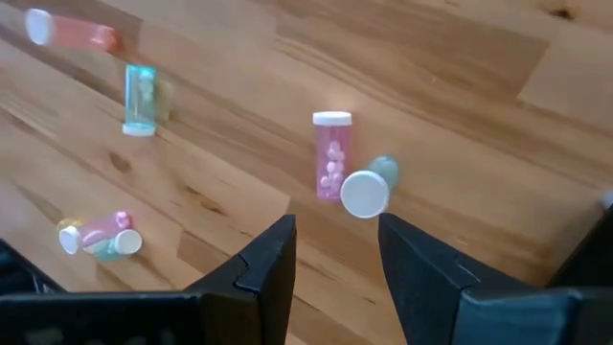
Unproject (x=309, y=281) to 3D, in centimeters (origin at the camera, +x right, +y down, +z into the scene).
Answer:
(-0.3, 9.6, 27.8)

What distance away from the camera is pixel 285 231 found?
90 mm

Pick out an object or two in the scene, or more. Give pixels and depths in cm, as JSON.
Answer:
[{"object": "pink bottle", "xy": [332, 155], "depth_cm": 23.8}]

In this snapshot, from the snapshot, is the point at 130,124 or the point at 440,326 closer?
the point at 440,326

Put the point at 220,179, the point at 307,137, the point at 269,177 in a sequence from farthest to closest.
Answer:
1. the point at 220,179
2. the point at 269,177
3. the point at 307,137

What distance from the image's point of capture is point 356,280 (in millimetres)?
259

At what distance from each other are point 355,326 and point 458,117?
7.56 inches

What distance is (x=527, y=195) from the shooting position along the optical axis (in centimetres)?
19.7

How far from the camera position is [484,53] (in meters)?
0.187

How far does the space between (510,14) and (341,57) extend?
0.339ft

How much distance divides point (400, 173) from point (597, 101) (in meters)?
0.116

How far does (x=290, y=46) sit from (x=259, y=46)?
1.09 inches

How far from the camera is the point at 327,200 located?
253mm

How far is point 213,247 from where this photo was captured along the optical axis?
0.314 metres

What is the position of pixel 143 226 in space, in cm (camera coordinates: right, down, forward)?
(-19.2, 5.9, 34.9)

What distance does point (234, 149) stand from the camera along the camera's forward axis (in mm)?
276

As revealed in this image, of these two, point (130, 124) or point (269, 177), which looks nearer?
point (269, 177)

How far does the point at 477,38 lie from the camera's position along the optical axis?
18.7 cm
